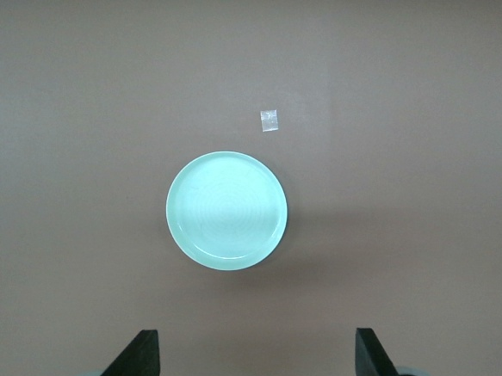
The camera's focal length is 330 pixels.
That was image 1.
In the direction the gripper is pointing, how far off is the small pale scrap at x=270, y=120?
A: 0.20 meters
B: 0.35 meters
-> B
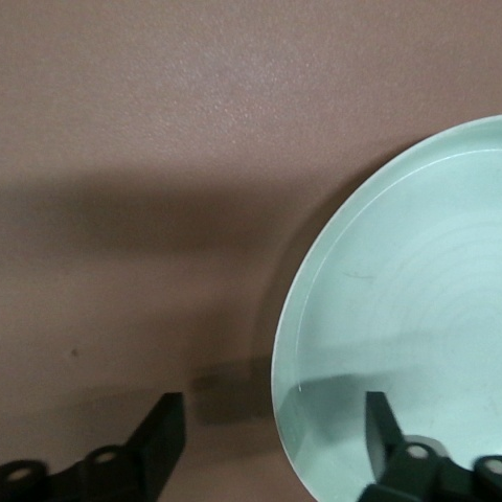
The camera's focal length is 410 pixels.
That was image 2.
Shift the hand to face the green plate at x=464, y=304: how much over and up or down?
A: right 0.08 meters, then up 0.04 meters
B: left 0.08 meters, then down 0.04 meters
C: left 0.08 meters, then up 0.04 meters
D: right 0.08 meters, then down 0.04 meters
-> A
